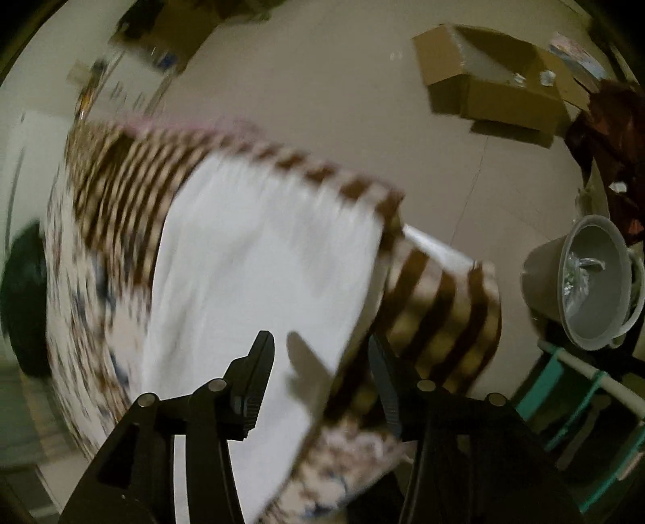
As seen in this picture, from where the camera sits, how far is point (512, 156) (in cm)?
61.5

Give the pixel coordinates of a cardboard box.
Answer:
(492, 81)

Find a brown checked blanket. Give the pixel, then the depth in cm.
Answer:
(440, 315), 19.1 cm

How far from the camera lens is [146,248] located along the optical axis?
25.6cm

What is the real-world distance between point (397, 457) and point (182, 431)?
0.724 feet

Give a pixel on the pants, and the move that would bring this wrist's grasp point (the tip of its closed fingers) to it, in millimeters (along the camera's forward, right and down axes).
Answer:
(258, 274), offset (78, -54, -36)

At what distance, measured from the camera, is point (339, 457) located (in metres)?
0.194

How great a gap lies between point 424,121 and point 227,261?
84.0 centimetres

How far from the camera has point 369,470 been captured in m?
0.190

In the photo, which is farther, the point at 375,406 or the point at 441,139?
the point at 441,139

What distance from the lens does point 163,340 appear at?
0.821 ft

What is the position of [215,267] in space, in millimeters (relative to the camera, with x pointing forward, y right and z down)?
(218, -99, -5)

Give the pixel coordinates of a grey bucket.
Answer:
(593, 282)

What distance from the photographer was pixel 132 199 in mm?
272

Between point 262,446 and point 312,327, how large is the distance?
153mm

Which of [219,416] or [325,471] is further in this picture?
[325,471]

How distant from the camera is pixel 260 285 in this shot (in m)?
0.207

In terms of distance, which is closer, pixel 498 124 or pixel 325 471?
pixel 325 471

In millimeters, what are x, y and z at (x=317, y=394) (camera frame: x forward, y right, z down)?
(190, -3, 101)

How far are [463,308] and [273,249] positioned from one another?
0.568 feet

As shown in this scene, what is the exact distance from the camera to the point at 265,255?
205 mm
